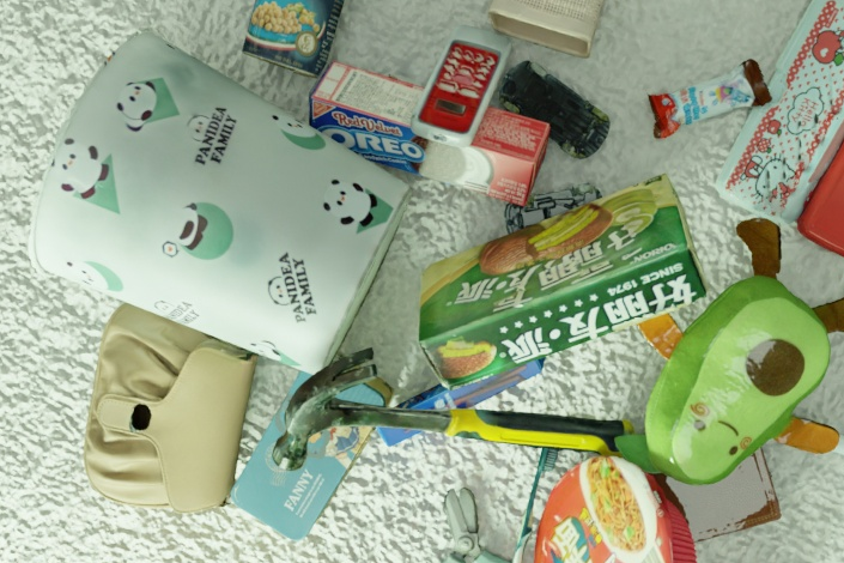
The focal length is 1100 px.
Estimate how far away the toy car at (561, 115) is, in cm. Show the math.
Endpoints: (504, 74), (602, 144)
Real size ≈ 10.7 cm
Size in the image = √((602 - 504)² + (144 - 74)²) = 120 px
Depth = focal length · real size / size in the image = 1100 · 10.7 / 120 = 98.1 cm
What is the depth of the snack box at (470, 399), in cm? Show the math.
Endpoints: (381, 438), (542, 359)
Real size ≈ 16.4 cm
Size in the image = √((542 - 381)² + (438 - 359)²) = 179 px
Depth = focal length · real size / size in the image = 1100 · 16.4 / 179 = 100.8 cm
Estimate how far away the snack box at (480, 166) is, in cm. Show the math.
Endpoints: (308, 96), (541, 164)
Real size ≈ 21.4 cm
Size in the image = √((541 - 308)² + (164 - 96)²) = 243 px
Depth = focal length · real size / size in the image = 1100 · 21.4 / 243 = 96.9 cm
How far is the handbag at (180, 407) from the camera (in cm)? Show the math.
Endpoints: (179, 324), (143, 507)
Real size ≈ 17.5 cm
Size in the image = √((179 - 143)² + (507 - 324)²) = 187 px
Depth = focal length · real size / size in the image = 1100 · 17.5 / 187 = 102.9 cm
